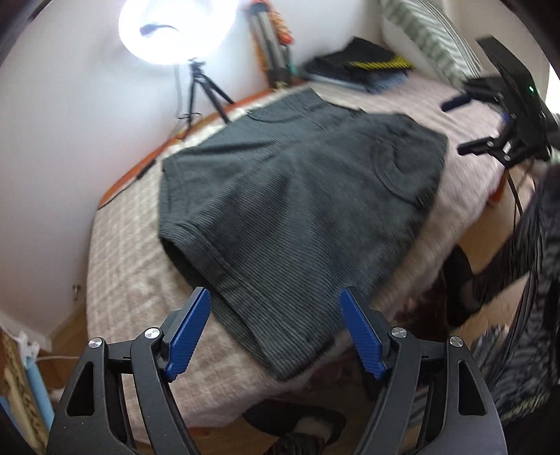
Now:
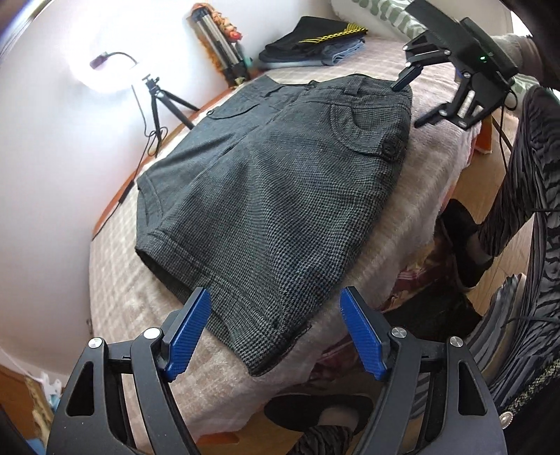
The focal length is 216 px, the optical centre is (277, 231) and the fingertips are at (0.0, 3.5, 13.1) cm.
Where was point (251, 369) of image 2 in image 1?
[280, 375]
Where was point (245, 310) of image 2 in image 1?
[275, 320]
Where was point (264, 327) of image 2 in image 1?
[297, 339]
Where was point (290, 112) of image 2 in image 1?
[336, 136]
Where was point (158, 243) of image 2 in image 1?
[189, 237]
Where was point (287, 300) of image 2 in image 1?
[323, 319]
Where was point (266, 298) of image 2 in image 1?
[299, 313]
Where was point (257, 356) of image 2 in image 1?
[289, 365]
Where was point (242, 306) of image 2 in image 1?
[272, 316]
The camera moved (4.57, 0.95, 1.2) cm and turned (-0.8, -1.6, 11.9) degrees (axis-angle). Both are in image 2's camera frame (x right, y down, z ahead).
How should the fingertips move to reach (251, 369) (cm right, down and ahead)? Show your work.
Same point in image 1: (280, 375)
Lens distortion: too large to triangulate
Depth ≈ 12.5 cm
Right of the camera ≈ -1.8 cm
Down from the camera ≈ 9.4 cm
Offset = (right, down, depth) - fingertips = (-1.8, 9.4, 12.5) - (0.0, 3.5, 13.1) = (-1.8, 5.9, -0.6) cm
Would closing now pinch that exact spot? no
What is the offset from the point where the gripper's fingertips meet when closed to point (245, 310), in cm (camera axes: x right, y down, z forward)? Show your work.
Same point in image 1: (275, 320)
Lens distortion: small
Without the rotation = (275, 320) rotated by (0.8, 1.6, -11.9) degrees = (299, 315)
Shift in x = 299 - 245 = 54 px
Pixels from centre = 299 - 277 = 22 px
Depth = (focal length * move right - pixels from centre * move ahead) / shift = (216 * 4.57 - 22 * 1.2) / 54 = (987.12 - 26.4) / 54 = 960.72 / 54 = 17.8 cm
Right of the camera ≈ -2.8 cm
Down from the camera ≈ 6.8 cm
Offset = (right, down, depth) - fingertips = (-2.8, 6.8, 17.8) - (0.0, 3.5, 13.1) = (-2.8, 3.3, 4.7) cm
Would closing now pinch that exact spot? no
